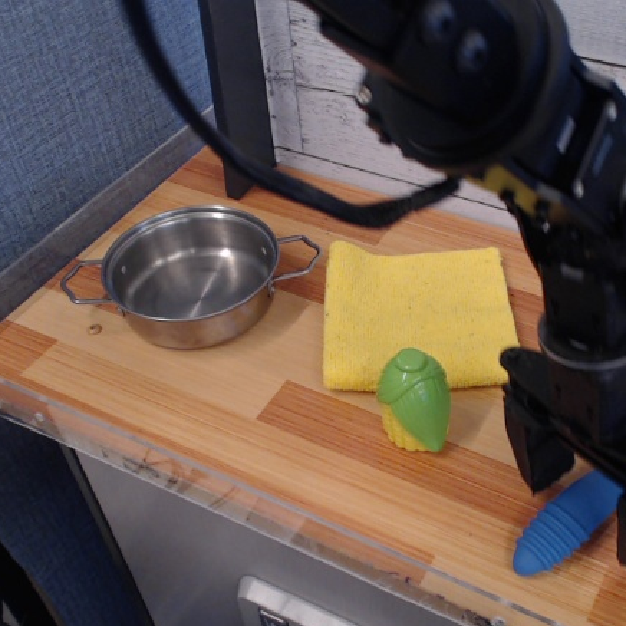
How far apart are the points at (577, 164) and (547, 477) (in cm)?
19.6
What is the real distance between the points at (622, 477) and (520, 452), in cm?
5.5
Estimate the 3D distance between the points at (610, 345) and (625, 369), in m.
0.020
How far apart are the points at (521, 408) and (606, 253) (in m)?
0.101
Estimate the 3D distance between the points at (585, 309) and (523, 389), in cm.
8.6
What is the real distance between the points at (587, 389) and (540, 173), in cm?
11.2
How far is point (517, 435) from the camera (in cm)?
37.8
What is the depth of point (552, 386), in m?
0.337
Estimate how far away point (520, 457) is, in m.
0.389
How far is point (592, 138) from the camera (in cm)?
23.5
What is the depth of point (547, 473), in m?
0.396
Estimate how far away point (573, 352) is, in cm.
30.5
